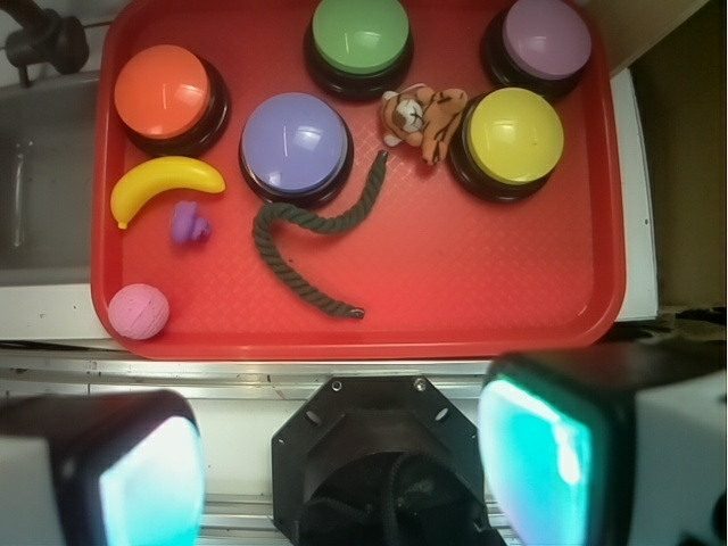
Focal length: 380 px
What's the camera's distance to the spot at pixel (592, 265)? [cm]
Somewhere near 29.9 cm.
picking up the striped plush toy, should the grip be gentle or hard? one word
gentle
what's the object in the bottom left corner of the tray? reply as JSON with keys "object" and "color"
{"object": "ball", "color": "pink"}
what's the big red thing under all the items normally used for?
carrying or serving food
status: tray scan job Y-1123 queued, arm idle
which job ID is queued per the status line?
Y-1123
